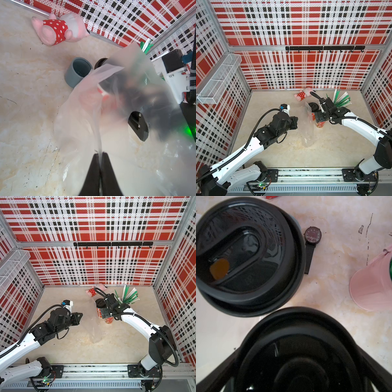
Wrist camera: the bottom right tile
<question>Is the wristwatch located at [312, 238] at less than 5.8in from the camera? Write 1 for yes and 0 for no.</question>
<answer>0</answer>
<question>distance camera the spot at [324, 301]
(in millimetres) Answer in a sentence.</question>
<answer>Relative to the camera, the spot at [324, 301] sits at a depth of 248mm.</answer>
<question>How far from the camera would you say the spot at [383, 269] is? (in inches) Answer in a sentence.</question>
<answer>The spot at [383, 269] has a depth from the camera of 5.6in.</answer>
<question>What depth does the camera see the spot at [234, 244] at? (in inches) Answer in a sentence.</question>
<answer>The spot at [234, 244] sits 3.1in from the camera.</answer>
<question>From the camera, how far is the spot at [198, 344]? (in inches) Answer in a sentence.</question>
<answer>The spot at [198, 344] lies at roughly 9.9in from the camera.</answer>
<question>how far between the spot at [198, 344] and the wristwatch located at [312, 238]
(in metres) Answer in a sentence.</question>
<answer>A string stretched from the spot at [198, 344] to the wristwatch located at [312, 238] would measure 0.343m.</answer>
